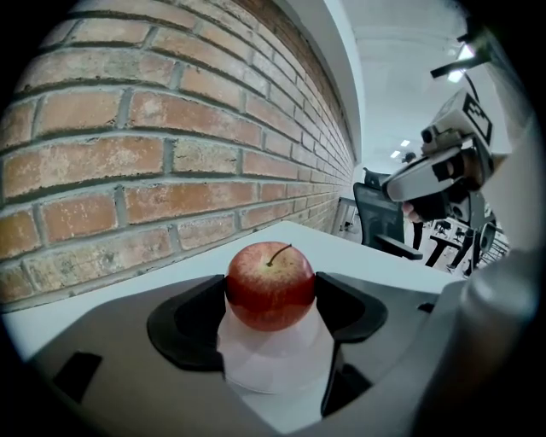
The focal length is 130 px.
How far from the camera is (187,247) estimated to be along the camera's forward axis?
0.586 feet

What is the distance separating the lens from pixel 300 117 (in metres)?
0.340

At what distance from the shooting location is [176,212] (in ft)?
0.509

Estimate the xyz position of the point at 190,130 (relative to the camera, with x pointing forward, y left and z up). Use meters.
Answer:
(0.138, 0.112, 0.118)

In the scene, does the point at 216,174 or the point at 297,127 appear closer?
the point at 216,174

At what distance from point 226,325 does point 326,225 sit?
1104 millimetres

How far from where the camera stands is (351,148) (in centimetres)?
144.3

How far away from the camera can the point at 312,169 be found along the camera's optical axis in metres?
0.502

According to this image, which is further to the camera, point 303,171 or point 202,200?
point 303,171

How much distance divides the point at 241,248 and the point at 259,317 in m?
0.171

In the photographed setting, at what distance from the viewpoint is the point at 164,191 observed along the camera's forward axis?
136 mm

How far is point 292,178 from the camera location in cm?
38.8

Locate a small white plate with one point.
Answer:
(273, 363)

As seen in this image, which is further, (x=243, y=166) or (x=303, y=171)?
(x=303, y=171)

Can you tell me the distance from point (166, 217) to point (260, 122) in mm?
243

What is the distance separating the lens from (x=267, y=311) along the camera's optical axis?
0.220 feet

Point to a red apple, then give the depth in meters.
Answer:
(270, 286), 0.071 meters

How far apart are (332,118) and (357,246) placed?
715 millimetres

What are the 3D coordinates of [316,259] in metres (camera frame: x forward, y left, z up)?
(0.224, -0.080, -0.080)
